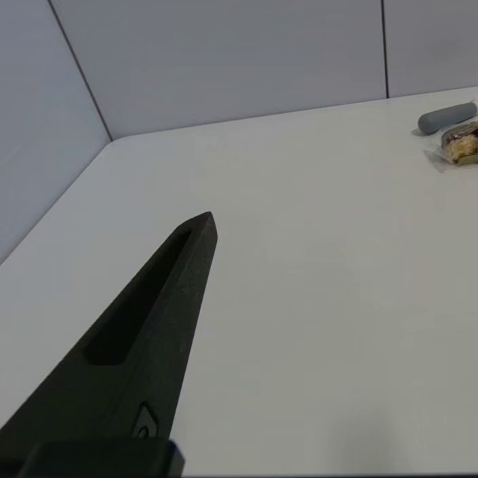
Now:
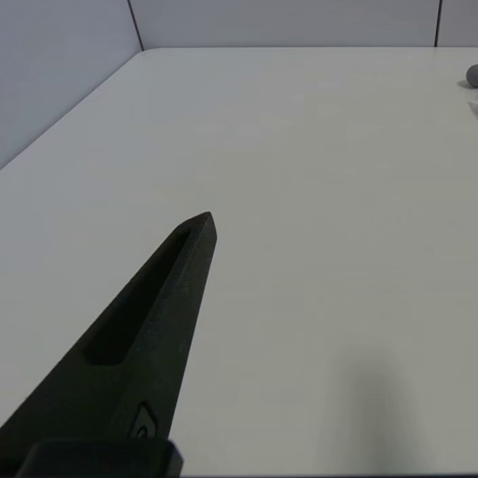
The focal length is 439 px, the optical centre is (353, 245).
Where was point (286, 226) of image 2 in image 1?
[263, 300]
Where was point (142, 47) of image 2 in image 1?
[111, 137]
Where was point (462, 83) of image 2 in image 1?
[415, 132]
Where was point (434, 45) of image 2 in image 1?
[385, 97]
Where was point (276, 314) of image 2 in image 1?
[262, 392]
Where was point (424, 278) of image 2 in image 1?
[398, 334]
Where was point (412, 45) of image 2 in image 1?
[364, 99]
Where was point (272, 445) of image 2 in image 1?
out of view
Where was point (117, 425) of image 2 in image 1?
on the gripper
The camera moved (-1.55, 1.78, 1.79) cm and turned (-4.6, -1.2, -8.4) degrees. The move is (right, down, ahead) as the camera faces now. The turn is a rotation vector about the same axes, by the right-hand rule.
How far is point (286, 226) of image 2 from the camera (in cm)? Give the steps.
Same point in image 1: (263, 300)
Lens distortion: small
With the camera's turn undone = (263, 300) rotated by (4.6, 1.2, 8.4) degrees = (269, 252)
Shift in y = 252 − 226 = 26 px
Pixels from centre = 252 − 245 = 7 px
Depth = (focal length × move down − pixels from centre × move ahead) ÷ shift = (439 × 1.78 − 7 × 1.79) ÷ 26 = (781.42 − 12.53) ÷ 26 = 768.89 ÷ 26 = 29.6 cm
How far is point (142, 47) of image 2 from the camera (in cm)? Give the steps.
Same point in image 1: (111, 137)
Lens distortion: small
With the camera's turn undone = (111, 137) rotated by (4.6, 1.2, 8.4) degrees = (138, 66)
Shift in y = 66 − 47 = 19 px
Pixels from centre = 66 − 245 = -179 px
Depth = (focal length × move down − pixels from centre × move ahead) ÷ shift = (439 × 1.78 − (-179) × 1.79) ÷ 19 = (781.42 − (-320.41)) ÷ 19 = 1101.83 ÷ 19 = 58.0 cm
